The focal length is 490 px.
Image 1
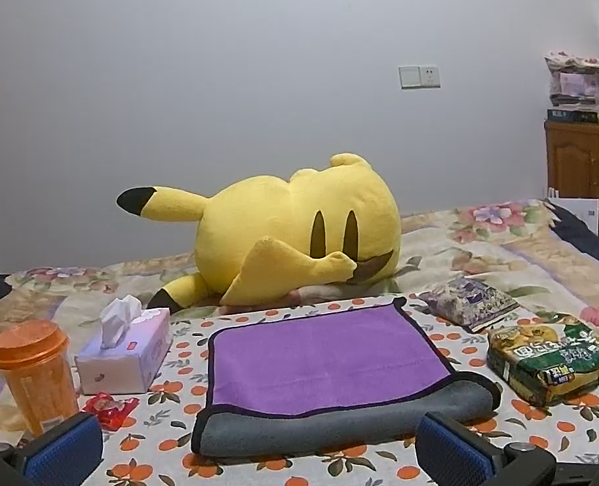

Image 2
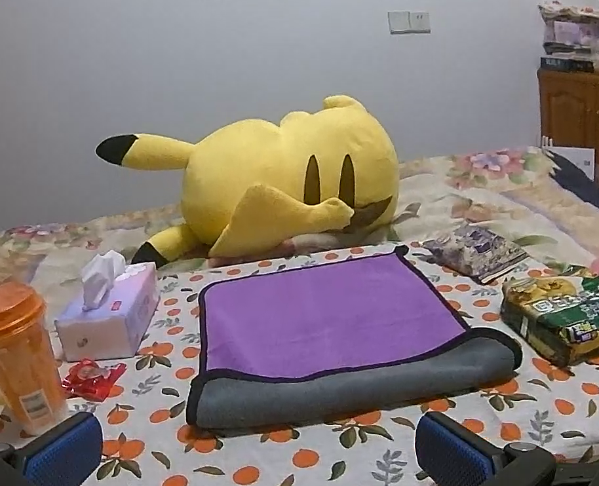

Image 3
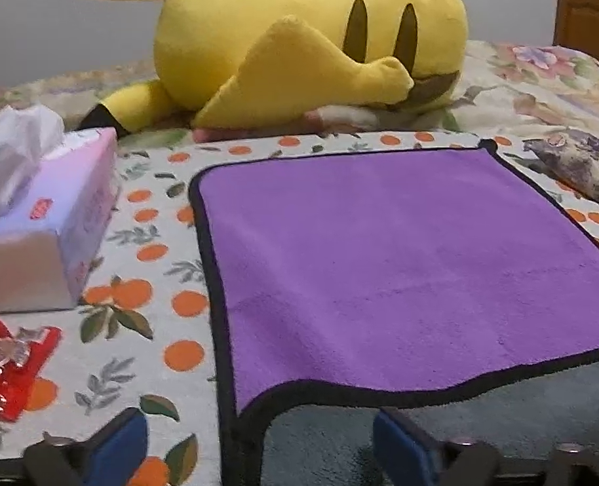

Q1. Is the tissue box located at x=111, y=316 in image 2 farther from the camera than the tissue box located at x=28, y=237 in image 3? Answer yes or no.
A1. yes

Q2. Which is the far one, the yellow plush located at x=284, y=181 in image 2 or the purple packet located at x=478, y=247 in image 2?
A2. yellow plush

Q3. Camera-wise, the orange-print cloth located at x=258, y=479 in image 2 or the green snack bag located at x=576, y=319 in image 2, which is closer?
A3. orange-print cloth

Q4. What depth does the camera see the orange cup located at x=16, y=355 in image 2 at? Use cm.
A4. 37.1

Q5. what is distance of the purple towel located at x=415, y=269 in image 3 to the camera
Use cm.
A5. 30.0

